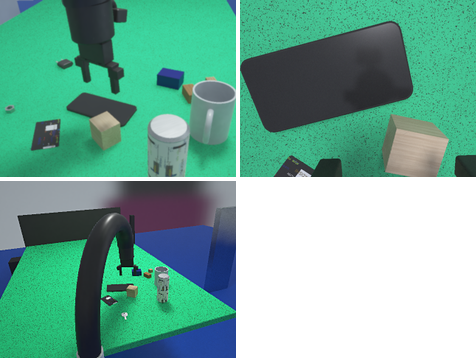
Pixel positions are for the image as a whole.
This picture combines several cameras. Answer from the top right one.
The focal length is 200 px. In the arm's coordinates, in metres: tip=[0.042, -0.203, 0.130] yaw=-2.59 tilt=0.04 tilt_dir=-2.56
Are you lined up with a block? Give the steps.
Block: pixel (413, 148)
Going straight down, the gripper lands at: (384, 116)
Gap right in the image ≈ 0.021 m
Gap up in the image ≈ -0.016 m
Image right, in the arm's axes = (cos(yaw), sin(yaw)) = (cos(-2.59), sin(-2.59)) = (-0.852, -0.524)
Image up, in the arm's axes = (-sin(yaw), cos(yaw)) = (0.524, -0.852)
Move = gap right · image right + gap up · image up = 0.021 · (-0.852, -0.524) + (-0.016) · (0.524, -0.852) = (-0.026, 0.003) m
New position = tip + move = (0.042, -0.203) + (-0.026, 0.003) = (0.016, -0.200) m
Length of the move = √((-0.026)² + 0.003²) = 0.026 m
Lined up (within 0.02 m)? 0.026 ≥ 0.02, so no
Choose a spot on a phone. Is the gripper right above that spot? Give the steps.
Phone: pixel (329, 77)
Going straight down, the gripper lands at: (384, 116)
Gap right in the image ≈ -0.051 m
Gap up in the image ≈ 0.042 m
Image right, in the arm's axes = (cos(yaw), sin(yaw)) = (cos(-2.59), sin(-2.59)) = (-0.852, -0.524)
Image up, in the arm's axes = (-sin(yaw), cos(yaw)) = (0.524, -0.852)
Move = gap right · image right + gap up · image up = -0.051 · (-0.852, -0.524) + 0.042 · (0.524, -0.852) = (0.065, -0.009) m
New position = tip + move = (0.042, -0.203) + (0.065, -0.009) = (0.107, -0.212) m
Length of the move = √(0.065² + (-0.009)²) = 0.066 m
Lined up (within 0.02 m)? 0.066 ≥ 0.02, so no
